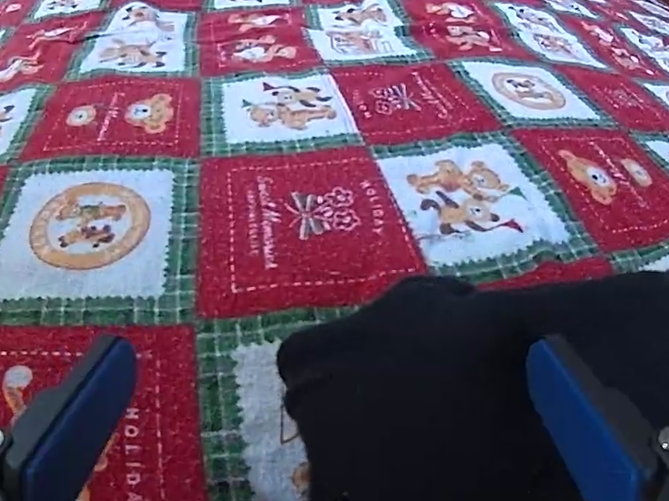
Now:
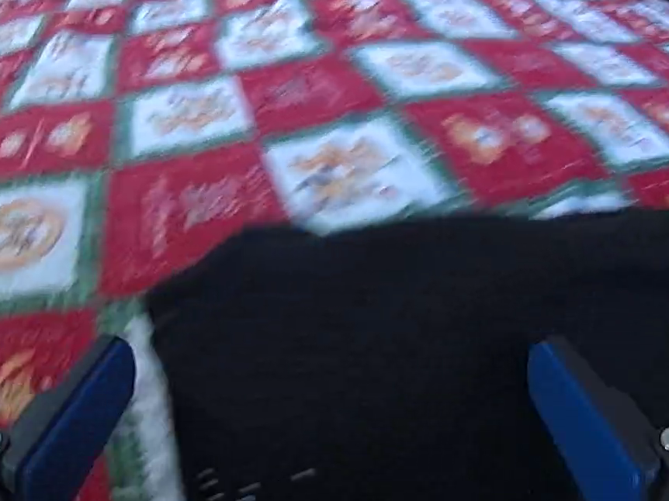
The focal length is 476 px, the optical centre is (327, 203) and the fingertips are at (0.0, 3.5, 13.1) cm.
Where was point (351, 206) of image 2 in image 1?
[475, 237]
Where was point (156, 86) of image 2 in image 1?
[245, 71]
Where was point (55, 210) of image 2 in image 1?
[138, 200]
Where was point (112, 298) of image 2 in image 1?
[212, 317]
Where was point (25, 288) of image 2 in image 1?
[103, 291]
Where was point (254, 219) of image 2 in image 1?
[376, 239]
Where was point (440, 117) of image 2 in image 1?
[553, 148]
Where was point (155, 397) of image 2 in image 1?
[270, 446]
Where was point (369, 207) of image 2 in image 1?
[495, 240]
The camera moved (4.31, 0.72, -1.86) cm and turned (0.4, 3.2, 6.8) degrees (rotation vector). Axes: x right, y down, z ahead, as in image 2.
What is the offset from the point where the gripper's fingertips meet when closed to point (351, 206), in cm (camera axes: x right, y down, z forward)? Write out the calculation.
Same point in image 1: (475, 237)
Lens distortion: small
With the camera's turn undone = (475, 237) rotated by (-0.4, -3.2, -6.8) degrees = (450, 224)
Shift in x = 450 - 351 = 99 px
Pixels from centre = 450 - 327 = 123 px
Depth = (focal length * move right - pixels from centre * move ahead) / shift = (476 * 4.31 - 123 * (-1.86)) / 99 = (2051.56 - (-228.78)) / 99 = 2280.34 / 99 = 23.0 cm
Right of the camera = (x - centre x) * depth / focal length = (351 - 327) * 23.0 / 476 = 1.2 cm
Down from the camera = (y - centre y) * depth / focal length = (206 - 203) * 23.0 / 476 = 0.1 cm
Offset = (right, down, depth) - fingertips = (1.2, 0.1, 23.0) - (0.0, 3.5, 13.1) = (1.2, -3.4, 9.9) cm
Between the fingers? no
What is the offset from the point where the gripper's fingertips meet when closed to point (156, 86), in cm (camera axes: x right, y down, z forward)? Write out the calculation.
Same point in image 1: (245, 71)
Lens distortion: too large to triangulate
Depth ~ 32.4 cm
Right of the camera ~ -12.5 cm
Down from the camera ~ -8.5 cm
Offset = (right, down, depth) - fingertips = (-12.5, -8.5, 32.4) - (0.0, 3.5, 13.1) = (-12.5, -12.0, 19.3) cm
Between the fingers? no
